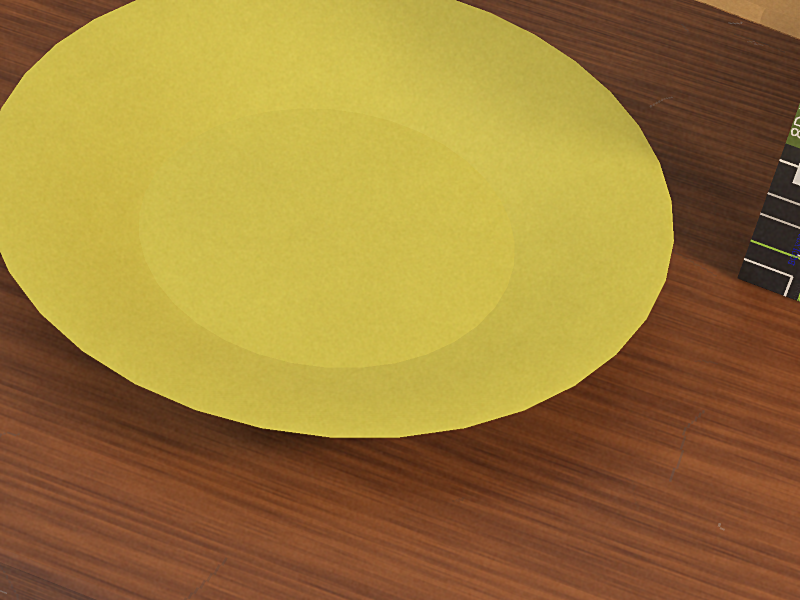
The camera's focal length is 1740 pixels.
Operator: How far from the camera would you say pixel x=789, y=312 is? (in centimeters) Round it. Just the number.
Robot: 45
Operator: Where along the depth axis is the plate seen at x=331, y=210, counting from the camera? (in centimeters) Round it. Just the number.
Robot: 45
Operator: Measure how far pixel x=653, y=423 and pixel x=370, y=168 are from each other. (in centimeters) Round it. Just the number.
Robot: 11
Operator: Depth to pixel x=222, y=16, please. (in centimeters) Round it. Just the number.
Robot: 48
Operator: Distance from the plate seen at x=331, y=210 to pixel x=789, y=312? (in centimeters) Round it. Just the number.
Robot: 12
